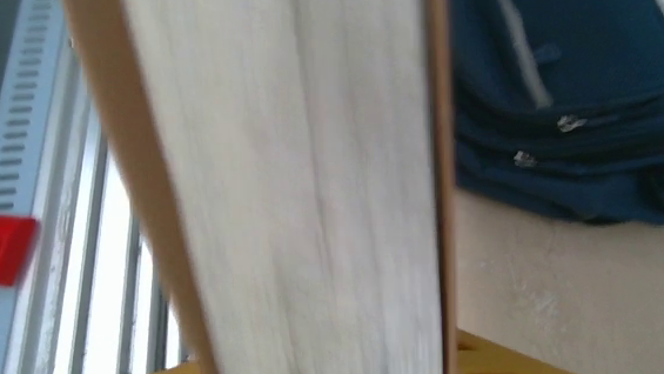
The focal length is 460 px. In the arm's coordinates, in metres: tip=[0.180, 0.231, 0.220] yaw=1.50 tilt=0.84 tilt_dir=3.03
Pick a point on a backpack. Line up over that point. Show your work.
Backpack: at (595, 6)
Where the gripper would land: (371, 353)
Error right in the picture ~ 0.163 m
Error up in the picture ~ 0.222 m
Picture right, in the arm's axes = (cos(yaw), sin(yaw)) = (cos(1.50), sin(1.50)) = (0.071, 0.997)
Picture up, in the arm's axes = (-sin(yaw), cos(yaw)) = (-0.997, 0.071)
Move = error right * picture right + error up * picture up = 0.163 * (0.071, 0.997) + 0.222 * (-0.997, 0.071) = (-0.210, 0.178) m
Goal = tip + move = (0.180, 0.231) + (-0.210, 0.178) = (-0.030, 0.409) m
Length of the move = sqrt((-0.210)**2 + 0.178**2) = 0.275 m
Lined up to begin with (within 0.02 m)? 0.275 >= 0.02, so no
